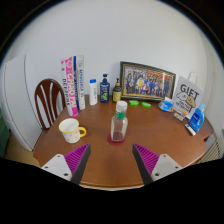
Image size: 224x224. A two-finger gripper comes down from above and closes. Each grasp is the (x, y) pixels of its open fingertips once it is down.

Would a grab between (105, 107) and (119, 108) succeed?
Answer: No

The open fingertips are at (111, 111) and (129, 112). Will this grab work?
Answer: Yes

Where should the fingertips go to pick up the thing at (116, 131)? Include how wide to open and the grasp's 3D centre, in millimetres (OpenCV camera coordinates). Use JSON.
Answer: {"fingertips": [[113, 108], [128, 113]], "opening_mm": 57, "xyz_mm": [30, -1, 312]}

